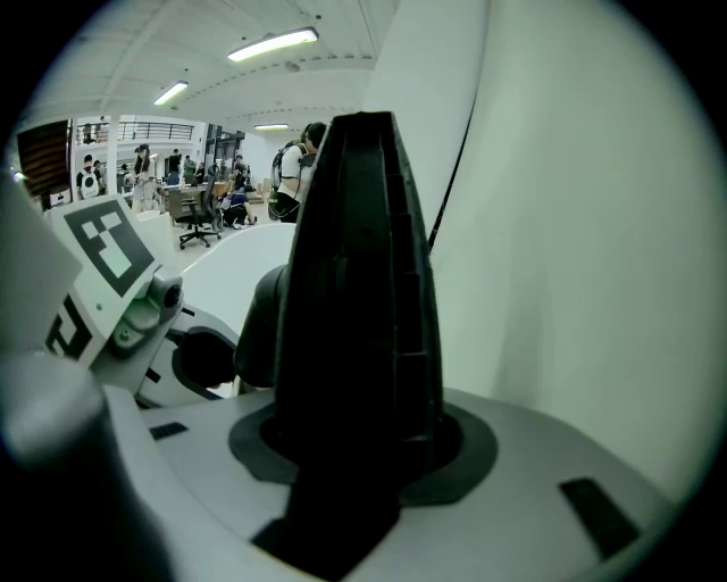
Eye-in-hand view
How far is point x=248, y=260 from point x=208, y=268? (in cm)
23.5 cm

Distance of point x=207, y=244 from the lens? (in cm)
188.8 cm

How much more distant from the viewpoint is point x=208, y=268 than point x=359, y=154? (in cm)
54.6 cm

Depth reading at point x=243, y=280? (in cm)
85.1 cm

